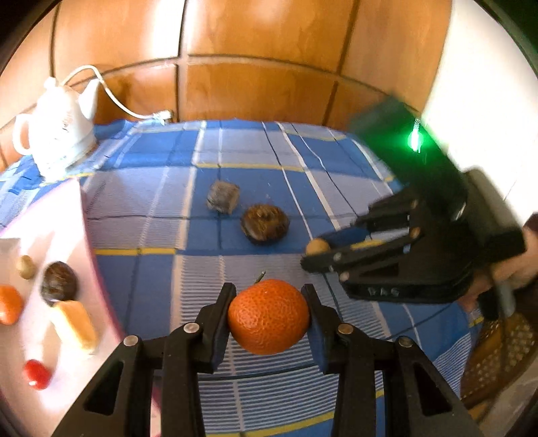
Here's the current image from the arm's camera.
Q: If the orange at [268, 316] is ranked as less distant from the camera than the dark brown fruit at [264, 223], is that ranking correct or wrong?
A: correct
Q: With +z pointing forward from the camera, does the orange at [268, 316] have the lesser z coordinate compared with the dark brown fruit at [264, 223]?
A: yes
